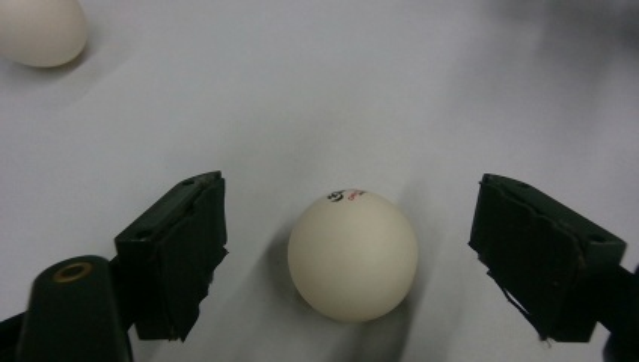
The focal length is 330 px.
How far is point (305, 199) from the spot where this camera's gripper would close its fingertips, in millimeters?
24

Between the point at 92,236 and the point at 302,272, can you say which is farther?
the point at 92,236

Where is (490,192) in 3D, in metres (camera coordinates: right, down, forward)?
(0.045, 0.003, 0.085)

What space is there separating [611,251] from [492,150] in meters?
0.101

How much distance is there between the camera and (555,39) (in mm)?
197

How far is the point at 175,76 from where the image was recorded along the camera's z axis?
0.158 metres

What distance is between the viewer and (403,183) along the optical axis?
14.0cm

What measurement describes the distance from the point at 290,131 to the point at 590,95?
0.164 m

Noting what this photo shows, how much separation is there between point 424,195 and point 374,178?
22 mm

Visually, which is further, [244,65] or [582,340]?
[244,65]

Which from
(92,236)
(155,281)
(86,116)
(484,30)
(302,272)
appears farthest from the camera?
(484,30)

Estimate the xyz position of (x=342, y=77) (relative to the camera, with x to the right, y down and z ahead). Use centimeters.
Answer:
(1.2, -5.3, 16.7)

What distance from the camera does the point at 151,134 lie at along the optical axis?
141 millimetres

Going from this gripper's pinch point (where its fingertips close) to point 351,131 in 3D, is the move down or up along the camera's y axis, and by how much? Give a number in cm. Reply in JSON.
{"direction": "up", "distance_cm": 3.0}

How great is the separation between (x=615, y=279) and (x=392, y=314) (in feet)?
0.221

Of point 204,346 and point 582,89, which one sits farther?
point 582,89

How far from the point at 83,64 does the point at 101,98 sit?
1.02 inches

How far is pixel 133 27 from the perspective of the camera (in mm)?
172

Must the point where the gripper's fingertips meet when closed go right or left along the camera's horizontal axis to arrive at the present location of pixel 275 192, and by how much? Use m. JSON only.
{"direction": "left", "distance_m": 0.028}

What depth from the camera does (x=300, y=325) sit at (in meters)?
0.110

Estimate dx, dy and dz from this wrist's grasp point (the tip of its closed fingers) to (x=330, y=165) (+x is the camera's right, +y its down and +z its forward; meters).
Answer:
(-0.005, -0.014, 0.028)

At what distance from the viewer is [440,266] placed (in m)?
0.124

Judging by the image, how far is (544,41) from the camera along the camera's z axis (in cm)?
19.6

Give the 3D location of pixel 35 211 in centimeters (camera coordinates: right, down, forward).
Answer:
(-10.6, 1.1, 12.1)

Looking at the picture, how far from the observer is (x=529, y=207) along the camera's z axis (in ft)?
0.240

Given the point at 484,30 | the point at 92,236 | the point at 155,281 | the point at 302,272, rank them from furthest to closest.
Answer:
1. the point at 484,30
2. the point at 92,236
3. the point at 302,272
4. the point at 155,281

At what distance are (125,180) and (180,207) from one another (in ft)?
0.235
